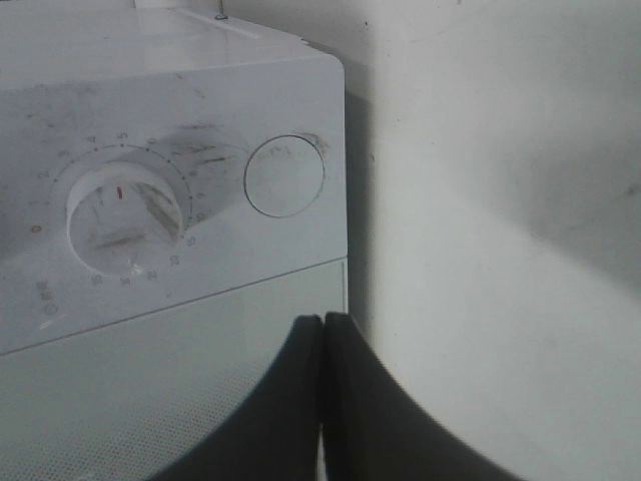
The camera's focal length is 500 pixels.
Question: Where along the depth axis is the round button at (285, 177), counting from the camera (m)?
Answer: about 0.206 metres

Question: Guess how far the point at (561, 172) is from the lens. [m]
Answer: about 0.135 metres

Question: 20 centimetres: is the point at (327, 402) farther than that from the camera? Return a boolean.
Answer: false

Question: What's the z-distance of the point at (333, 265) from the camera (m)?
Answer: about 0.236 metres

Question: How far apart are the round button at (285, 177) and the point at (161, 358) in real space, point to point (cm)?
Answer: about 9.5 centimetres

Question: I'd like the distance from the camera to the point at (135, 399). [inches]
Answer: about 8.7 inches

